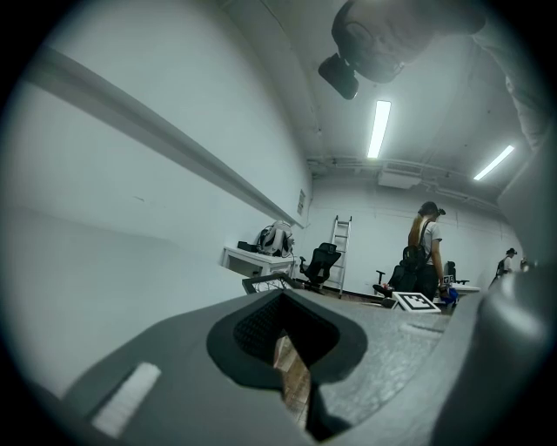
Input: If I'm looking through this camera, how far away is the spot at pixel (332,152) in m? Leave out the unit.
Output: 2.72
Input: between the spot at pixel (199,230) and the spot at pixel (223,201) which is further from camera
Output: spot at pixel (223,201)
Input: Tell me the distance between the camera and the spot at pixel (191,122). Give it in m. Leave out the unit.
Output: 0.67
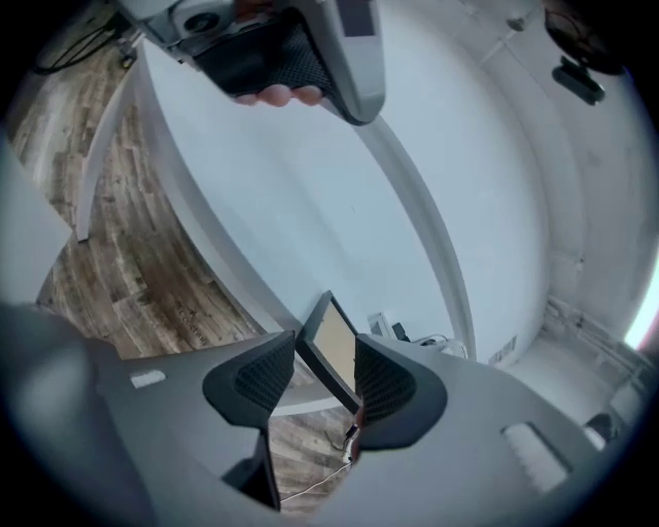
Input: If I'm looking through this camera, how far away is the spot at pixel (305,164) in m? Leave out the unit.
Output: 1.00
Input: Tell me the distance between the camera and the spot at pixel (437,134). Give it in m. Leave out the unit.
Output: 0.76
